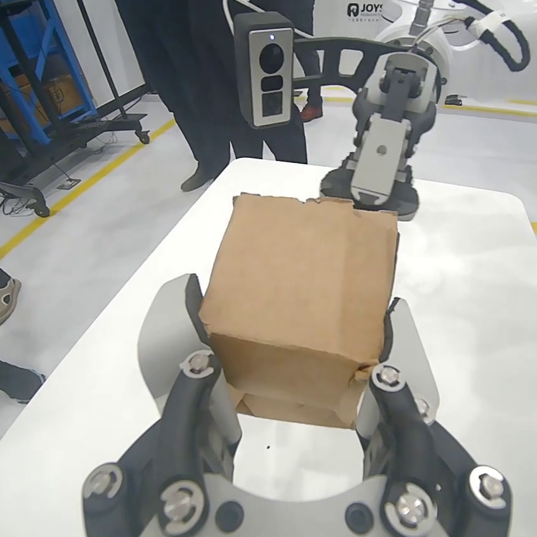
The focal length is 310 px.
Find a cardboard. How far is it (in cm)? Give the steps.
Position in the image: (297, 301)
Edges: (206, 294), (383, 320)
Size in the image = √((383 − 206)² + (320 − 294)²) = 179 px
True size ≈ 6.5 cm
Depth = focal length × true size ÷ size in the image = 310 × 6.5 ÷ 179 = 11.3 cm
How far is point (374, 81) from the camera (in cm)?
18.4
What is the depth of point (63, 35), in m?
2.124
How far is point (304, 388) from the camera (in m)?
0.120
